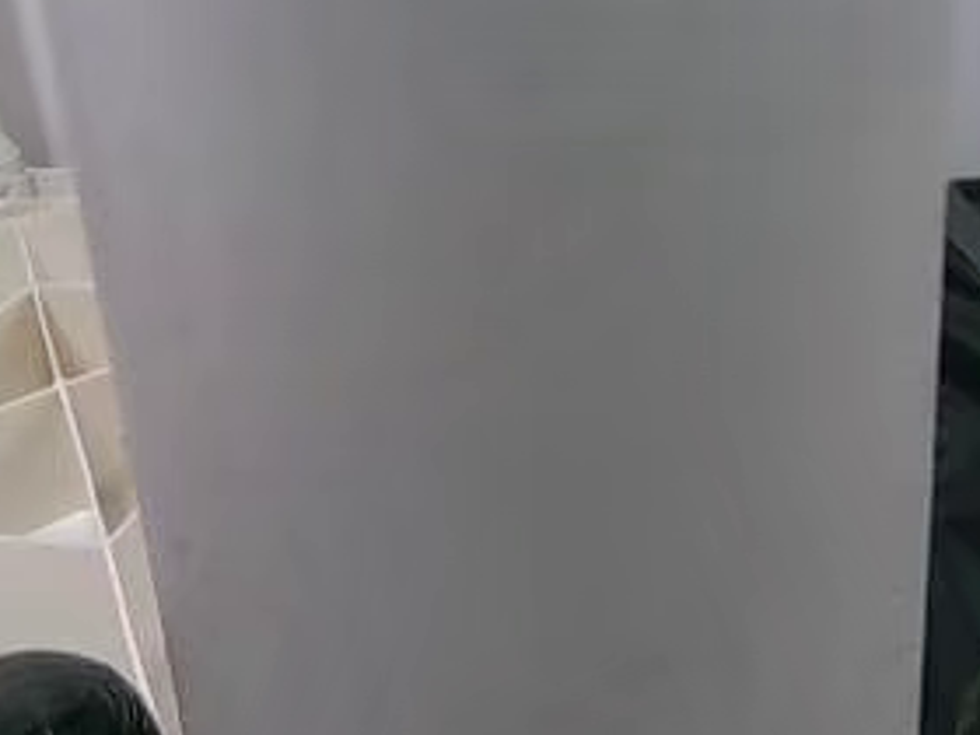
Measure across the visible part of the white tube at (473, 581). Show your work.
Real size ≈ 4.2 cm
Edge pixels: (162, 581), (922, 581)
Size in pixels = 922 - 162 = 760 px
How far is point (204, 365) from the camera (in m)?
0.068
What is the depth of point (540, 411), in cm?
6.1
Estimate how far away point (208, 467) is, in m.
0.071
